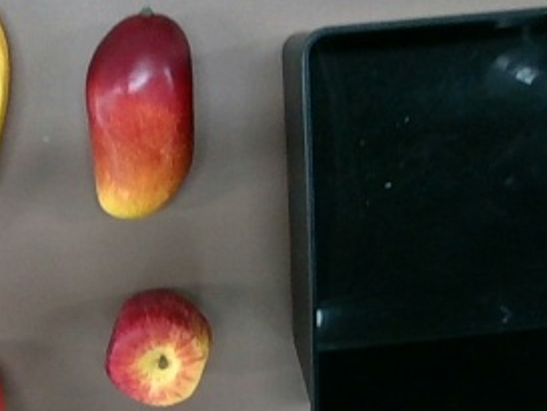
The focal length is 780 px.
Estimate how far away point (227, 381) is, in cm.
56.2
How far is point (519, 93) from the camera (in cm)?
50.1
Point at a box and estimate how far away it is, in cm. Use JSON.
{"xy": [545, 203], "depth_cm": 52.9}
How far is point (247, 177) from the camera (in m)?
0.511
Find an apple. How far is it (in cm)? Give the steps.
Position in the image: (157, 349)
Edges: (141, 402), (177, 294)
Apparent size = √((177 − 141)² + (402 − 294)²) = 114 px
True size ≈ 7.3 cm
Distance from the camera = focal length × true size ÷ apparent size = 780 × 7.3 ÷ 114 = 49.9 cm
